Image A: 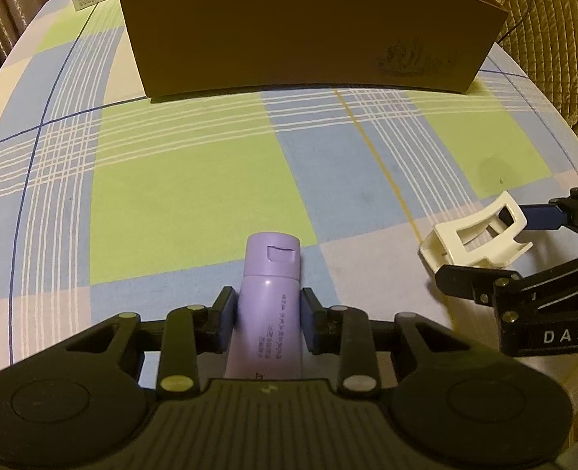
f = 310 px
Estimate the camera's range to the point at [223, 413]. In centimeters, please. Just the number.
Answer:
5.3
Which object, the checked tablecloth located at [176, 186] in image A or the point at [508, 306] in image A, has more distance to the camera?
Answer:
checked tablecloth located at [176, 186] in image A
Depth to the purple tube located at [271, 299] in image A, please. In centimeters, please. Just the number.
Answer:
13.8
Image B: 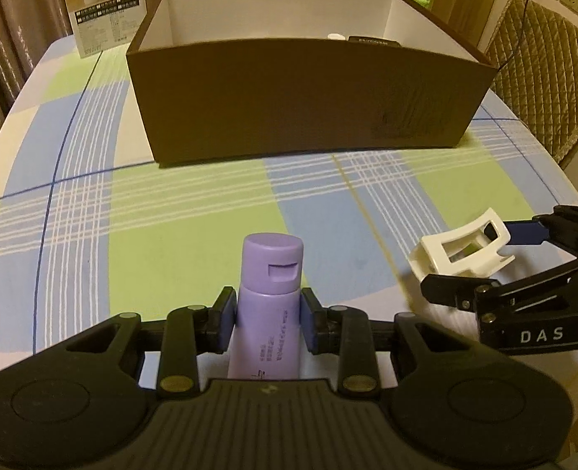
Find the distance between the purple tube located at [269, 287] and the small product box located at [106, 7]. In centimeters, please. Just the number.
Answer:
50.7
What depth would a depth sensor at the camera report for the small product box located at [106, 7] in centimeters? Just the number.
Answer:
32.9
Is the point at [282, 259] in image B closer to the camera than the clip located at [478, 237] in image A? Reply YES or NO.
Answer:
YES.
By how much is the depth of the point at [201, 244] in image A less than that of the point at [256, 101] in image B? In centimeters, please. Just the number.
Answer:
4.5
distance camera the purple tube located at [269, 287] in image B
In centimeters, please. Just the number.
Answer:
13.1
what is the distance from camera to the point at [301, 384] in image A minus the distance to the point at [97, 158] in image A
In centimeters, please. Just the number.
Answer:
-14.6
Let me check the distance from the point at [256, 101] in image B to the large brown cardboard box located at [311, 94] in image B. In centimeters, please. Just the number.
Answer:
4.5
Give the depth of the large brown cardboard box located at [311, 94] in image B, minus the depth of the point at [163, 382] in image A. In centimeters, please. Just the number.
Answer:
17.6
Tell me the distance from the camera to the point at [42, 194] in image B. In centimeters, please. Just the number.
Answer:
24.1
